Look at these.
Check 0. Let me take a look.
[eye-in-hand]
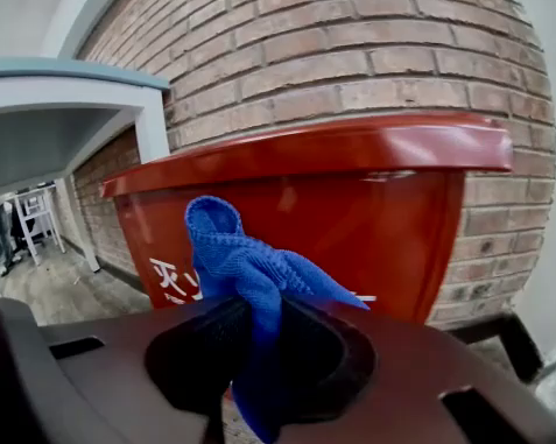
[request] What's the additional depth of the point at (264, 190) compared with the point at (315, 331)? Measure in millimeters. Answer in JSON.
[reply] {"answer_mm": 21}
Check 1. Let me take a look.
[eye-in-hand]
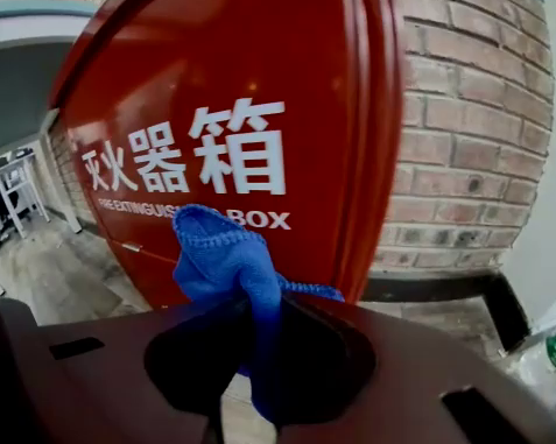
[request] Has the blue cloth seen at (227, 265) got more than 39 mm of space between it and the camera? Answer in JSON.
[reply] {"answer": true}
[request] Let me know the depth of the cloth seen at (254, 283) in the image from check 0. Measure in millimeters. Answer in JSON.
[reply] {"answer_mm": 91}
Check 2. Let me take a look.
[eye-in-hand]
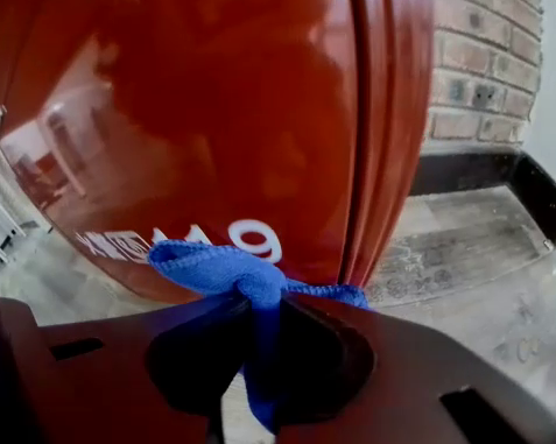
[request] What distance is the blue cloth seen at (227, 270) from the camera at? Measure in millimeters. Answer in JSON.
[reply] {"answer_mm": 94}
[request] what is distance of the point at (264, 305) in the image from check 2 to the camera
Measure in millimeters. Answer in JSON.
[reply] {"answer_mm": 91}
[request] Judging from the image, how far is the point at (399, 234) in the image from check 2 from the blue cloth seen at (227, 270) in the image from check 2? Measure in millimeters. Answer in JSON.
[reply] {"answer_mm": 290}
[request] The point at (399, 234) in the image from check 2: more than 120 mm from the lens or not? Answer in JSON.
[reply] {"answer": true}
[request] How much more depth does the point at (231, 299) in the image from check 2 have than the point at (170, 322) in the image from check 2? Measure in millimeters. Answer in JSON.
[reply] {"answer_mm": 27}
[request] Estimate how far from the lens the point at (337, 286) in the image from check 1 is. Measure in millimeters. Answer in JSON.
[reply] {"answer_mm": 113}
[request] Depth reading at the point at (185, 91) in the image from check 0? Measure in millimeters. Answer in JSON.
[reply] {"answer_mm": 317}
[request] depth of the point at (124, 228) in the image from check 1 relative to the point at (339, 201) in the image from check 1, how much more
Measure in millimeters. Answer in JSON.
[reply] {"answer_mm": 77}
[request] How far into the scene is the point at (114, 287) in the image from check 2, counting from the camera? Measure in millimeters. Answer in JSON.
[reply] {"answer_mm": 286}
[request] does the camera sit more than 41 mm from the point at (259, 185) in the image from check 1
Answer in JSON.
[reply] {"answer": true}
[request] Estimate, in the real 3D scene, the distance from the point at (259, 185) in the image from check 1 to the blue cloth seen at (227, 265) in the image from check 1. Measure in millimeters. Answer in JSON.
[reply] {"answer_mm": 46}
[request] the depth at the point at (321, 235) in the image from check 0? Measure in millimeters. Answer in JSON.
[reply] {"answer_mm": 96}
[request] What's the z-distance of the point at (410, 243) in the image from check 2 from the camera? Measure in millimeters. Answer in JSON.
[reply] {"answer_mm": 255}
